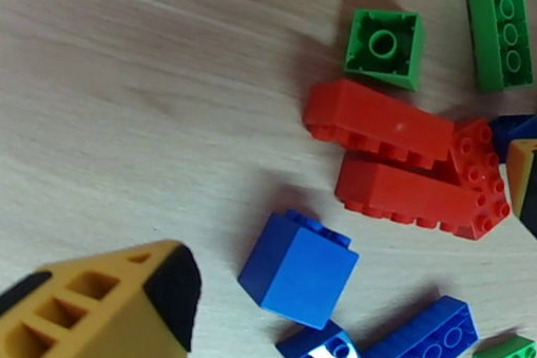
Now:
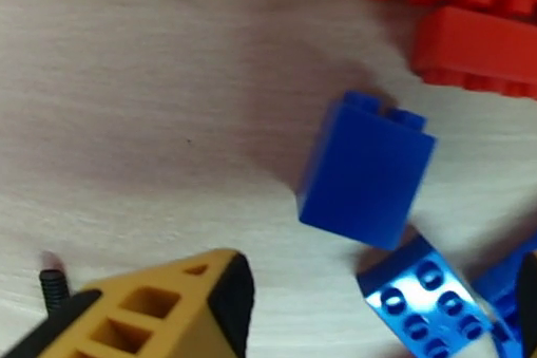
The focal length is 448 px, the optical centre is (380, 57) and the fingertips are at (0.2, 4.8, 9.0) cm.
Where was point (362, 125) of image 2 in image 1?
[309, 240]
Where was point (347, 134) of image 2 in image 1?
[300, 247]
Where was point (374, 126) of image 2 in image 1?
[317, 242]
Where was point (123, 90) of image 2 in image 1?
[101, 176]
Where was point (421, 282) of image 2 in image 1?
[332, 353]
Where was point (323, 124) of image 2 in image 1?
[266, 230]
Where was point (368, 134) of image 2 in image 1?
[314, 249]
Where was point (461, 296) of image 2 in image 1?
out of view
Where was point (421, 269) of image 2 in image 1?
[332, 343]
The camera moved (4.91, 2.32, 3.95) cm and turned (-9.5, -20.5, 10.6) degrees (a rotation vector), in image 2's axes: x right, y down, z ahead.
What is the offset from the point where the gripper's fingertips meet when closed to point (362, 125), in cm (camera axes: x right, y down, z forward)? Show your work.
Match in image 1: (309, 240)
Lens distortion: small
With the camera's turn undone = (309, 240) rotated by (9.5, 20.5, -10.6) degrees = (497, 155)
Shift in x = 497 - 362 = 135 px
Pixels from centre = 497 - 380 = 117 px
Depth = (focal length × move right - pixels from centre × move ahead) / shift = (448 × 4.91 - 117 × 3.95) / 135 = (2199.68 - 462.15) / 135 = 1737.53 / 135 = 12.9 cm
Right of the camera = (x - centre x) × depth / focal length = (362 - 380) × 12.9 / 448 = -0.5 cm
Down from the camera = (y - centre y) × depth / focal length = (125 - 57) × 12.9 / 448 = 2.0 cm
Offset = (right, down, depth) - fingertips = (-0.5, 2.0, 12.9) - (0.2, 4.8, 9.0) = (-0.7, -2.8, 3.9) cm
Would closing now pinch that exact spot? no
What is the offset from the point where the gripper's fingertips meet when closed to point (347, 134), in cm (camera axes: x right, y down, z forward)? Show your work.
Match in image 1: (300, 247)
Lens distortion: small
With the camera's turn undone = (300, 247) rotated by (9.5, 20.5, -10.6) degrees = (490, 162)
Shift in x = 490 - 347 = 143 px
Pixels from centre = 490 - 380 = 110 px
Depth = (focal length × move right - pixels from centre × move ahead) / shift = (448 × 4.91 - 110 × 3.95) / 143 = (2199.68 - 434.5) / 143 = 1765.18 / 143 = 12.3 cm
Right of the camera = (x - centre x) × depth / focal length = (347 - 380) × 12.3 / 448 = -0.9 cm
Down from the camera = (y - centre y) × depth / focal length = (134 - 57) × 12.3 / 448 = 2.1 cm
Offset = (right, down, depth) - fingertips = (-0.9, 2.1, 12.3) - (0.2, 4.8, 9.0) = (-1.1, -2.7, 3.3) cm
Would closing now pinch that exact spot? no
